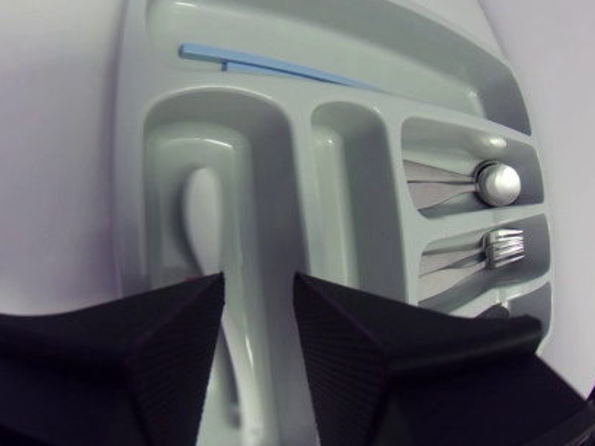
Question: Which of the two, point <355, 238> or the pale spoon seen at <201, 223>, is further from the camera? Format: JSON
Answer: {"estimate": "point <355, 238>"}

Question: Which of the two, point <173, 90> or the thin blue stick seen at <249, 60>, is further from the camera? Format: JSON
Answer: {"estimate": "thin blue stick seen at <249, 60>"}

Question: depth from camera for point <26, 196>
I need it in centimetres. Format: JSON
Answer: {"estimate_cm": 10.3}

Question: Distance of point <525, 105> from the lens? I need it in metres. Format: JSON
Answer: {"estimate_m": 0.264}

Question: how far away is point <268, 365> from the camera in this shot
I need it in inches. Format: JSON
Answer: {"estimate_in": 5.7}

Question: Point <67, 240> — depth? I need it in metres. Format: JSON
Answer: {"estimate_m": 0.112}

